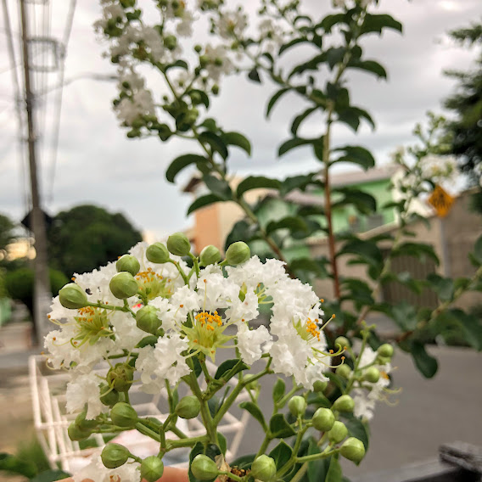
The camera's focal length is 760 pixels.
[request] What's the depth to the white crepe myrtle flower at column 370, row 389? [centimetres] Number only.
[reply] 42.3
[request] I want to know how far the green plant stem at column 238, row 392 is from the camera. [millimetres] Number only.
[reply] 321
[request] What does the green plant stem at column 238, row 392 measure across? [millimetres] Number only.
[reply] 3
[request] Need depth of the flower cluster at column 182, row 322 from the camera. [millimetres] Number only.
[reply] 311
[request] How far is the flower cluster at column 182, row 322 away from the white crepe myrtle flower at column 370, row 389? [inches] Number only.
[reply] 6.1
